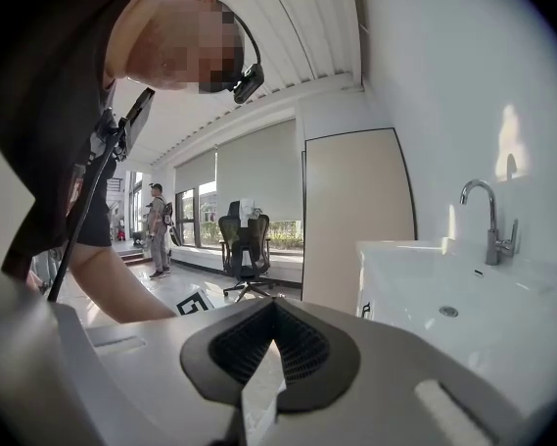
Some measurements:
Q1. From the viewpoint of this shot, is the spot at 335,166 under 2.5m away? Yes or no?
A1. Yes.

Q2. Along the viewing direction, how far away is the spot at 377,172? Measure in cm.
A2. Looks like 111.5cm.

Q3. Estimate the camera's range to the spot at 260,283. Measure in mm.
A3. Around 1945mm.

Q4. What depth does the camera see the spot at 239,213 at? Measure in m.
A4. 1.456m from the camera.

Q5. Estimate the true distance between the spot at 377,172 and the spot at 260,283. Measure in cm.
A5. It comes to 188.3cm.

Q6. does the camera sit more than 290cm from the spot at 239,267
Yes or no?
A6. No.

